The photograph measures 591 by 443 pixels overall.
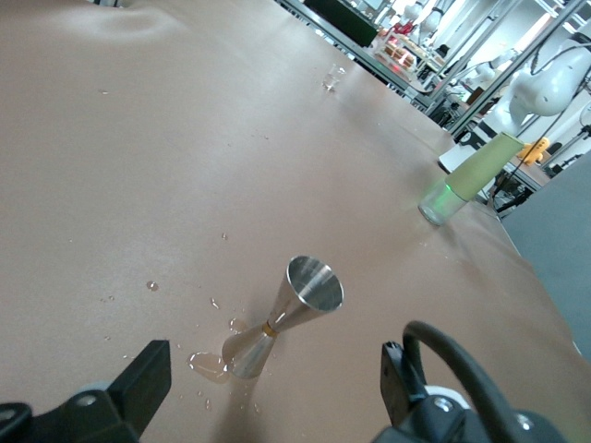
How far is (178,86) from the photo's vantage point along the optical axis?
58.9 centimetres

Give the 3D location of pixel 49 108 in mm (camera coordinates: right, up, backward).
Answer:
(-277, 130, -394)

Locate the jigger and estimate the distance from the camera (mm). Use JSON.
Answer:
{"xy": [281, 318], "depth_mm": 272}

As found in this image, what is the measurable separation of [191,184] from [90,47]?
286 mm

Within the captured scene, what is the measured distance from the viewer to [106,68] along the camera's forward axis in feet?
1.667

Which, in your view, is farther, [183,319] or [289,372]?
[289,372]

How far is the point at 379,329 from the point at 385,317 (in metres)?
0.028

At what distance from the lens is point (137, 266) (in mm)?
323

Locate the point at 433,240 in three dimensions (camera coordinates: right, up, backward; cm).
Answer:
(28.5, -3.1, -75.2)

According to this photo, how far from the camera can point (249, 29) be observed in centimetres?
107.5

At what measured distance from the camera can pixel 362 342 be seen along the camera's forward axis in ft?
1.375

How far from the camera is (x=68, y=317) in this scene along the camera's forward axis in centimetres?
26.3

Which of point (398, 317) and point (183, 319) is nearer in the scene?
point (183, 319)

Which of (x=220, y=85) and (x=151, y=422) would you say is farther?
(x=220, y=85)

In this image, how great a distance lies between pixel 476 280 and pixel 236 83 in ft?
2.096

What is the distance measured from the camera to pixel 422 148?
126.8 centimetres

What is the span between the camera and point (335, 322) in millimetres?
417

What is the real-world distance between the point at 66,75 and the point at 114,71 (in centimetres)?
7.9
